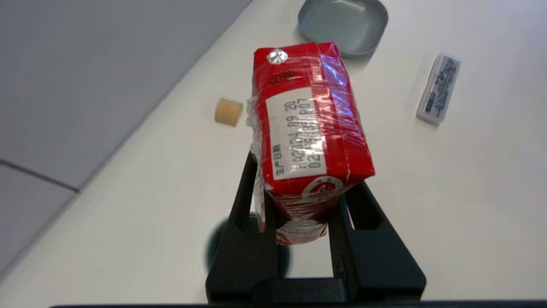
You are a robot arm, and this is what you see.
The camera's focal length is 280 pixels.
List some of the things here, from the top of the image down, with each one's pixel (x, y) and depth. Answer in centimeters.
1. gray plastic bowl: [357, 27], 47.1 cm
2. clear plastic case: [433, 105], 41.0 cm

